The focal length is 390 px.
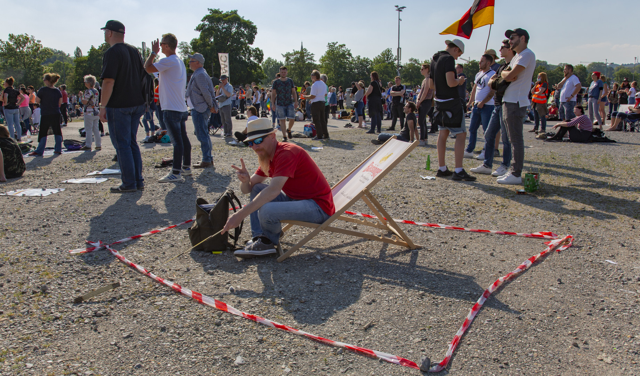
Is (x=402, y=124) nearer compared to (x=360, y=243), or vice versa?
(x=360, y=243)

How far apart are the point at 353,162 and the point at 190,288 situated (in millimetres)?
5653

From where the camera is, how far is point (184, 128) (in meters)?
6.96

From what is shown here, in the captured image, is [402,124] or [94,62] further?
[94,62]

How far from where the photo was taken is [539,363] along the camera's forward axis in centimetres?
223

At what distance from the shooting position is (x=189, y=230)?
391 cm

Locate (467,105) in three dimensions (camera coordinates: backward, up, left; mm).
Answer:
(-9203, 1943, -3474)

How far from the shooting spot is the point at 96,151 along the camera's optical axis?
396 inches

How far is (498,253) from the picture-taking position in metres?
3.81

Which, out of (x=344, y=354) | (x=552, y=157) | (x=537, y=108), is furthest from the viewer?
(x=537, y=108)

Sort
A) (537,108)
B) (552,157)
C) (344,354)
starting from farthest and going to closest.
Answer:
(537,108) > (552,157) > (344,354)

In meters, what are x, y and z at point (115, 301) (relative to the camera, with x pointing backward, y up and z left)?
(-2.95, -0.86, 1.55)

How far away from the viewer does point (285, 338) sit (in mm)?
2496

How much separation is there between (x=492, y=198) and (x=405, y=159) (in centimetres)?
308

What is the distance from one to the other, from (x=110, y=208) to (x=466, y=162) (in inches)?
263

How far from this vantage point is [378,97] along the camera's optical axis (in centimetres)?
1286

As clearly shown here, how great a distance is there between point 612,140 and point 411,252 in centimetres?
1030

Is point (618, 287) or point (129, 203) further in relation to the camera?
point (129, 203)

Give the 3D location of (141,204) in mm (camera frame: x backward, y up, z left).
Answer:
(-5480, -237, 2509)

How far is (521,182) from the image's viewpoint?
6.33 m

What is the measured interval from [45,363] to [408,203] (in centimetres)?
439

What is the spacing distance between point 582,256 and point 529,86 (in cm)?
303

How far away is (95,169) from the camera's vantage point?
7.81m
